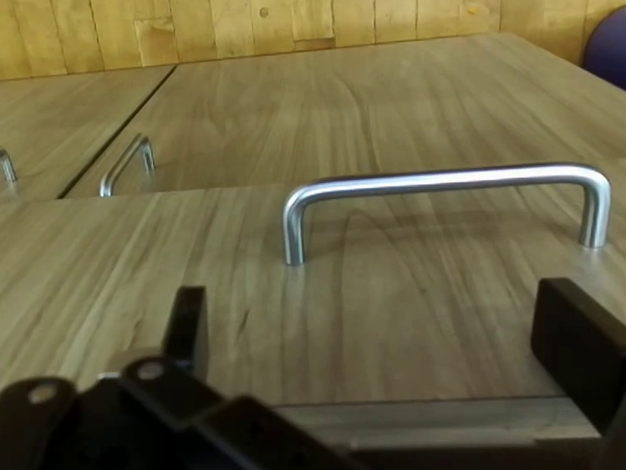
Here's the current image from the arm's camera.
1. distance camera the spot at pixel (378,7)
The depth is 888mm.
2. Which is farther out, the spot at pixel (536,269) or the spot at pixel (437,400)?
The more distant is the spot at pixel (536,269).
3. Out of the spot at pixel (206,35) and the spot at pixel (564,217), which is closer in?
The spot at pixel (564,217) is closer to the camera.
4. how far away is the spot at pixel (440,375) from the camera in this shot
Estimated at 166mm.
5. Find the real distance, not the image one, between the spot at pixel (378,7) and the spot at pixel (366,69).
~234mm
